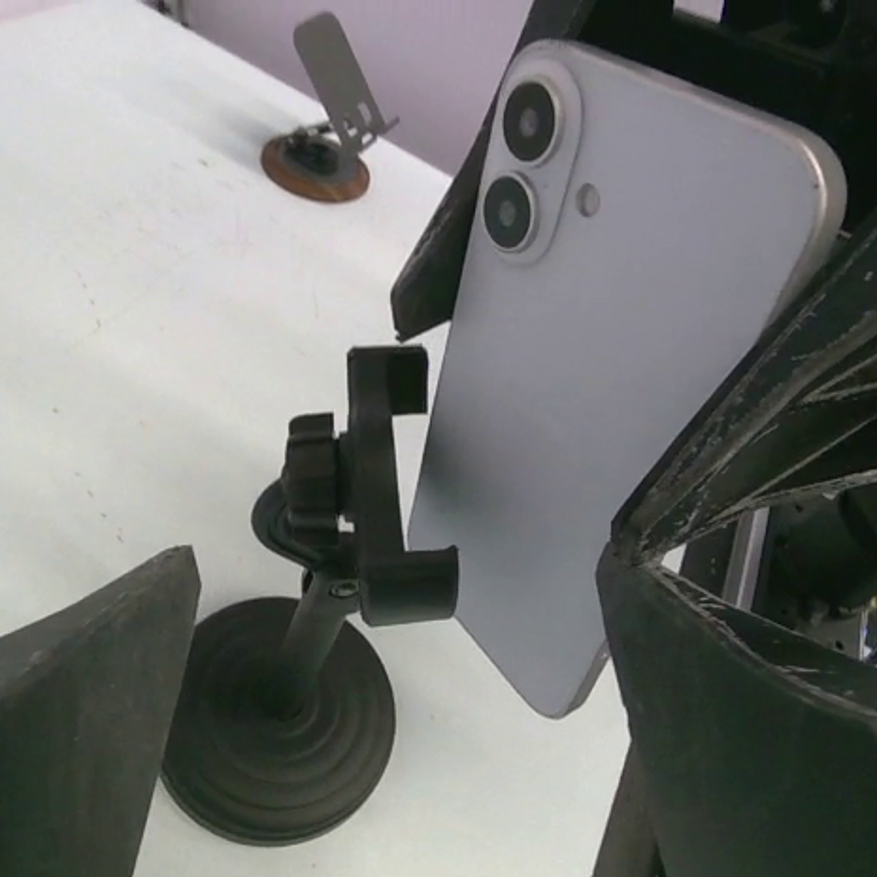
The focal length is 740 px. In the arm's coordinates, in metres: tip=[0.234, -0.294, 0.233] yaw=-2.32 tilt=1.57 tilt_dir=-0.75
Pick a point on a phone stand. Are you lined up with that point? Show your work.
Phone stand: pixel (344, 510)
Spot straight below the gripper: (366, 606)
Error right in the picture ≈ -0.005 m
Error up in the picture ≈ 0.031 m
Picture right, in the arm's axes = (cos(yaw), sin(yaw)) = (cos(-2.32), sin(-2.32)) = (-0.681, -0.732)
Picture up, in the arm's axes = (-sin(yaw), cos(yaw)) = (0.732, -0.681)
Move = error right * picture right + error up * picture up = -0.005 * (-0.681, -0.732) + 0.031 * (0.732, -0.681) = (0.026, -0.017) m
Goal = tip + move = (0.234, -0.294) + (0.026, -0.017) = (0.260, -0.311) m
Distance to move = sqrt(0.026^2 + (-0.017)^2) = 0.031 m
Lined up (within 0.02 m)? 0.031 >= 0.02, so no
